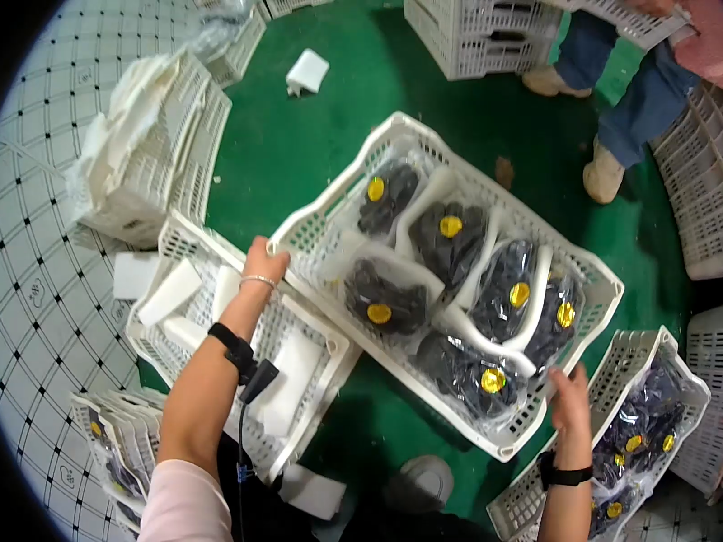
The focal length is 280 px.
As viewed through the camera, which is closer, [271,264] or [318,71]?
[271,264]

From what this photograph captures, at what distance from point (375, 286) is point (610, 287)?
0.401m

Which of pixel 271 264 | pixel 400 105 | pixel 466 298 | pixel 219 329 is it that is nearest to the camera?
pixel 219 329

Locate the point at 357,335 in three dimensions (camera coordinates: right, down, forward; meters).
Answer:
(-0.007, 0.097, 0.409)

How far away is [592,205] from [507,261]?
34.2 cm

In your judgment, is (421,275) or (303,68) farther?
(303,68)

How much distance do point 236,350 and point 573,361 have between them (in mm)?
491

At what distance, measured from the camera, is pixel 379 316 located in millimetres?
436

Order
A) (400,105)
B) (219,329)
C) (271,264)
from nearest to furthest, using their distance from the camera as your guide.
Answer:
1. (219,329)
2. (271,264)
3. (400,105)

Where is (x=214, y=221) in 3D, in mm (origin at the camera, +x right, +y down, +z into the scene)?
(-409, -131, 678)

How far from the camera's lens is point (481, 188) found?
429 millimetres

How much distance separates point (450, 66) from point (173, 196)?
0.803 meters

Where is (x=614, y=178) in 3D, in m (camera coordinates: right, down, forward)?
(0.585, -0.219, 0.421)

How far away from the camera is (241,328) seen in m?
0.326

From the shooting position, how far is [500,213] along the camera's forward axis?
42.0 cm

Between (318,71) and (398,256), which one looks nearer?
(398,256)

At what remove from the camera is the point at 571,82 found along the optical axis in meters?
0.472

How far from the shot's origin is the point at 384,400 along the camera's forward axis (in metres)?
0.511

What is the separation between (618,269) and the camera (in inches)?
17.20

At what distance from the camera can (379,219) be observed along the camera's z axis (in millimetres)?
474

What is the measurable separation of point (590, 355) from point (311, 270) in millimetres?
622

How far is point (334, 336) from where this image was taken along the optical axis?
395mm

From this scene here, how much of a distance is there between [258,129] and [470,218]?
0.687 metres
